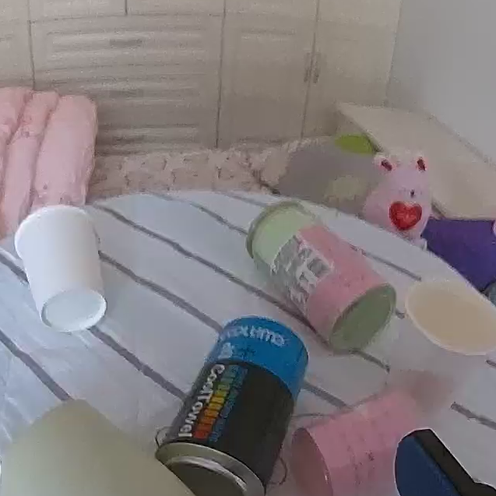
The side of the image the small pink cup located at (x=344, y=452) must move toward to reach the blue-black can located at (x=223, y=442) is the left.
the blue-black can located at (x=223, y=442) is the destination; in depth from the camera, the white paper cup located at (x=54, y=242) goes closer
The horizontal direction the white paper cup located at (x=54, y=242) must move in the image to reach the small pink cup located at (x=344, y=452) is right.
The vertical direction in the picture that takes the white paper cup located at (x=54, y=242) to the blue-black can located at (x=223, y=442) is down.
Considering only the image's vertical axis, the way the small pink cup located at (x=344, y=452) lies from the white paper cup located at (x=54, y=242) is down.
